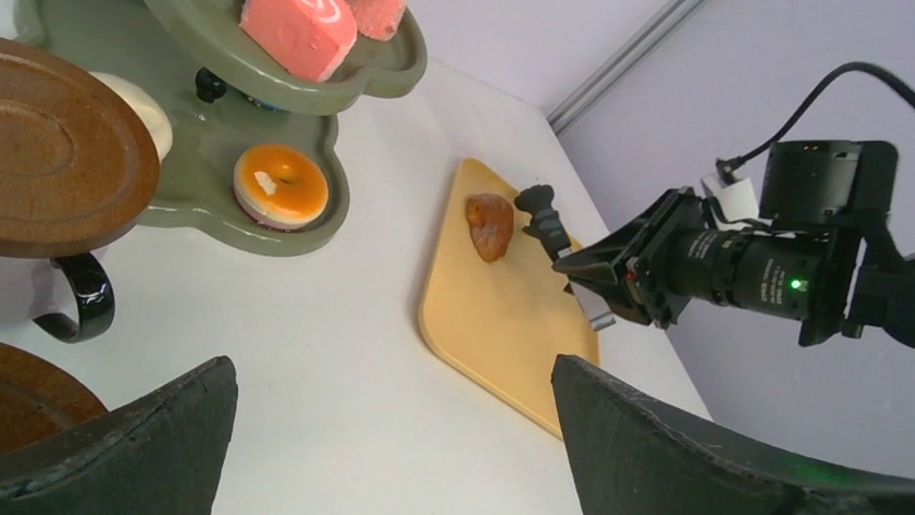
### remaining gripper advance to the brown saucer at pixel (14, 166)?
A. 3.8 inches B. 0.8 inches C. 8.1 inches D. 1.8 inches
A. 3.8 inches

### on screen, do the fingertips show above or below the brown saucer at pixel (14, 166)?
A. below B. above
A. below

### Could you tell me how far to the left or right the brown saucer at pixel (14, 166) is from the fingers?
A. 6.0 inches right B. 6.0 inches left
B. 6.0 inches left

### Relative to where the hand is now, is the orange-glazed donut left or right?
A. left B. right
A. left

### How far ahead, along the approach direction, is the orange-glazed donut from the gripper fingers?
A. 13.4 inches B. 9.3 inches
B. 9.3 inches

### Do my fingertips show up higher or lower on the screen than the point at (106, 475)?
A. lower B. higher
B. higher

